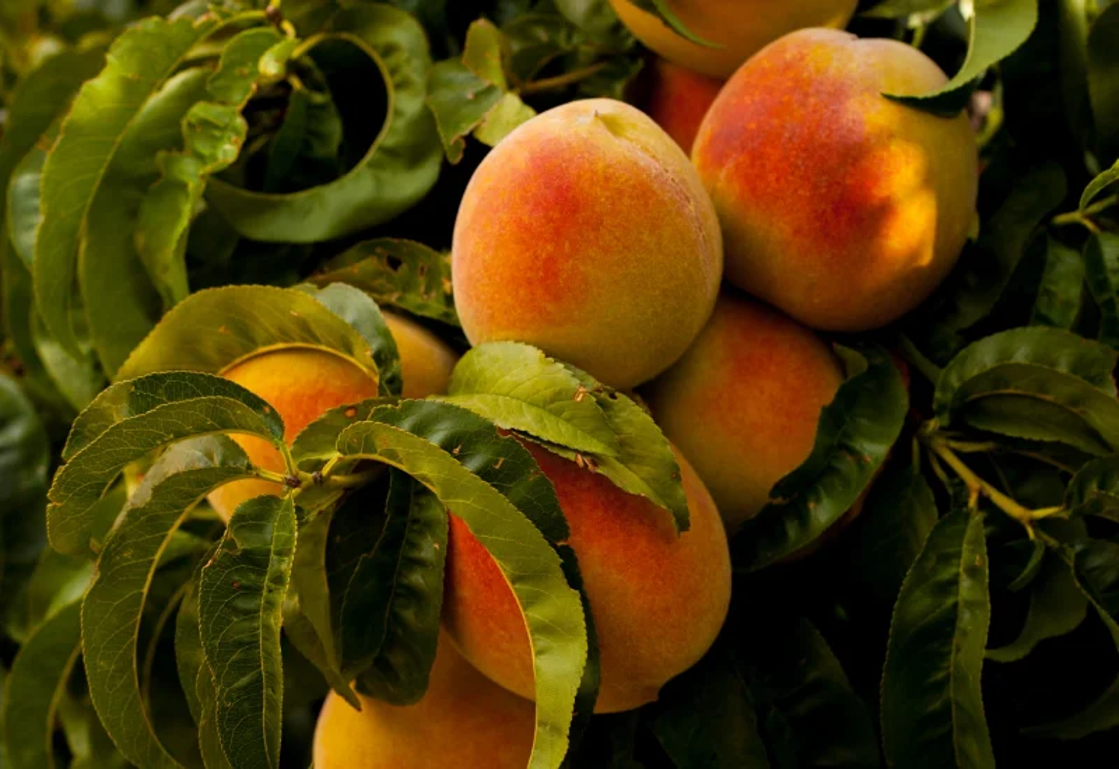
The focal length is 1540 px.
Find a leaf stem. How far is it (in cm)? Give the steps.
Position in the image: (986, 487)
Edges: (926, 441), (1034, 520)
Size in pixels = √((1034 − 926)² + (520 − 441)²) = 134 px
Actual size ≈ 3.3 cm
Depth = focal length × actual size / size in pixels = 1540 × 3.3 / 134 = 37.9 cm
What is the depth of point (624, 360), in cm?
35.9
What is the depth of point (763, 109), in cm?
38.5
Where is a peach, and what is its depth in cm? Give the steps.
Position in the image: (838, 178)
Edges: (793, 32), (883, 323)
Size in pixels = √((883 − 793)² + (323 − 32)²) = 305 px
Actual size ≈ 7.5 cm
Depth = focal length × actual size / size in pixels = 1540 × 7.5 / 305 = 37.9 cm
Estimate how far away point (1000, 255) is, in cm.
39.7
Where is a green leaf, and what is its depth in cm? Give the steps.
Position in the image: (97, 153)
Edges: (44, 318), (155, 18)
Size in pixels = √((155 − 44)² + (318 − 18)²) = 320 px
Actual size ≈ 8.5 cm
Depth = focal length × actual size / size in pixels = 1540 × 8.5 / 320 = 40.9 cm
